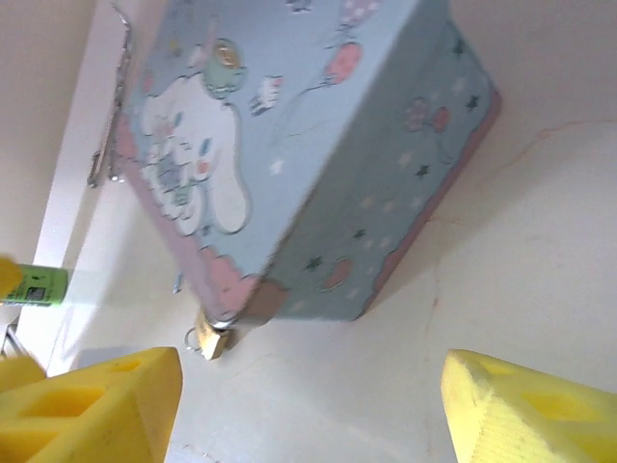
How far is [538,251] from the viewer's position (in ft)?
0.442

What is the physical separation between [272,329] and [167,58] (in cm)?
16.0

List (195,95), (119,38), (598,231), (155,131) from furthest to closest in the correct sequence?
(119,38)
(155,131)
(195,95)
(598,231)

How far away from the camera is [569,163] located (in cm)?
13.3

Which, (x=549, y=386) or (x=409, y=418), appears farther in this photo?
(x=409, y=418)

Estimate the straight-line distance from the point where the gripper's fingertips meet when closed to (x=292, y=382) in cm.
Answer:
11.6

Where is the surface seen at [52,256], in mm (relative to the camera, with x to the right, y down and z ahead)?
(-369, 36, 544)

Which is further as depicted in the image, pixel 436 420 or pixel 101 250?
pixel 101 250

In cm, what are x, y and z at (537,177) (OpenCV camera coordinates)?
(8.5, -2.0, 13.9)

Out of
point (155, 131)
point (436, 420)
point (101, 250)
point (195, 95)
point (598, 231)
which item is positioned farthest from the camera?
point (101, 250)

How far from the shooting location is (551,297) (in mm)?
129

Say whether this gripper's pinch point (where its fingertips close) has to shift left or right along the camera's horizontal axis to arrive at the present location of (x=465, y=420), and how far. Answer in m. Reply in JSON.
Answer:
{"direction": "right", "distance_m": 0.033}

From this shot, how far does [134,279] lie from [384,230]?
0.917ft

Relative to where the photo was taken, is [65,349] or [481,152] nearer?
[481,152]

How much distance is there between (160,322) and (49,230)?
40.5 centimetres

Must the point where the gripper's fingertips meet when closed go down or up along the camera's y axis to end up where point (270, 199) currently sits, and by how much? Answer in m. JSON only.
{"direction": "up", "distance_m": 0.044}

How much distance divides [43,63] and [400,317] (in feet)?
2.450

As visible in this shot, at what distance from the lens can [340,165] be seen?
11.5cm

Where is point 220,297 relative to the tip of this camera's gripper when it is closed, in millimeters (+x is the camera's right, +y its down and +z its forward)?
(-31, -11, 38)

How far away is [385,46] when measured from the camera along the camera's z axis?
10.3 centimetres

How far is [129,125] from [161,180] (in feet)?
0.216

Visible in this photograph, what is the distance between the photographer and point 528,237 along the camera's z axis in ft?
0.451

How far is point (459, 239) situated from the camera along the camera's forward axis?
0.507 feet

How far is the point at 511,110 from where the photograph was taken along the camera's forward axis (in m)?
0.150

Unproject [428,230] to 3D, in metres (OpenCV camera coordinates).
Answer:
(0.053, -0.001, 0.164)

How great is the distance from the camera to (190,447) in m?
0.248

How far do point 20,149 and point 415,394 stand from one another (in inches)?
28.48
